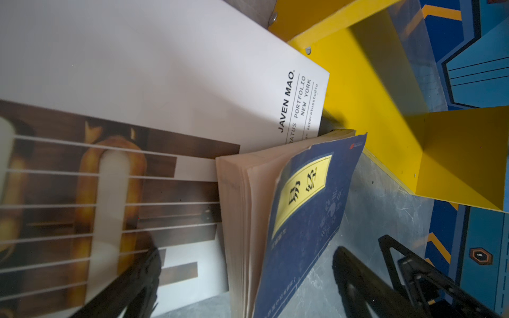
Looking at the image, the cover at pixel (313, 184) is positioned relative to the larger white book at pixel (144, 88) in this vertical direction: down.
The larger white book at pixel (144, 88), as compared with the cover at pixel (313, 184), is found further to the left in the image.
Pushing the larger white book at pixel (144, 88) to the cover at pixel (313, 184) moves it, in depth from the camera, farther
